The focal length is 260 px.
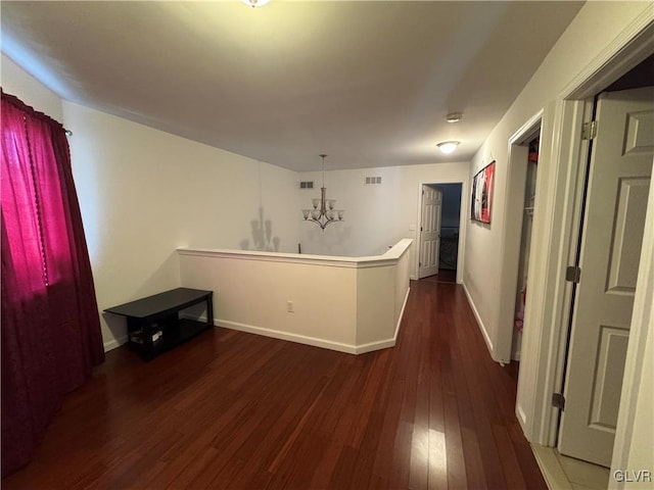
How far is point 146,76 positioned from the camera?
6.04ft

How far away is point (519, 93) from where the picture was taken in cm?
210

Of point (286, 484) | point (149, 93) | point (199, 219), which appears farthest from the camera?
point (199, 219)

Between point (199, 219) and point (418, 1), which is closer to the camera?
point (418, 1)

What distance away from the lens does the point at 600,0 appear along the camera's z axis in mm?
1113

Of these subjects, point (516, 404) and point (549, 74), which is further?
point (516, 404)

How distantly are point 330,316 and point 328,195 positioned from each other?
12.3ft

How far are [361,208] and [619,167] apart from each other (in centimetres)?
447

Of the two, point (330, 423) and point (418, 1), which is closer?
point (418, 1)

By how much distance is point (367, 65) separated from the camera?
1.71 meters

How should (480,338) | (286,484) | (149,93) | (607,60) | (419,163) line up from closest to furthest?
(607,60) < (286,484) < (149,93) < (480,338) < (419,163)

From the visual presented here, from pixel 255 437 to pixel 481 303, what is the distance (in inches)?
113

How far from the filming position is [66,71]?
1816mm

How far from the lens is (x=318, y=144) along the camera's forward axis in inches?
145

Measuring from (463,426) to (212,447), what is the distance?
5.33ft

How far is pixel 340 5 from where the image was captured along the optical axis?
1.22 meters

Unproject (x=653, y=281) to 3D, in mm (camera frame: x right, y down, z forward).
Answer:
(977, 109, 786)

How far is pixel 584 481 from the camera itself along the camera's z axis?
4.54ft

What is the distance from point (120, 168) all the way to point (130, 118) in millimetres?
535

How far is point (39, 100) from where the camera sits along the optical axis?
201 centimetres

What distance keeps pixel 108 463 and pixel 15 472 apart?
46 centimetres

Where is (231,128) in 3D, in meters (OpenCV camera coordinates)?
(-1.08, -1.33, 2.98)

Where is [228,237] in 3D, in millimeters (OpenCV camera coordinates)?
(-1588, -123, 4227)
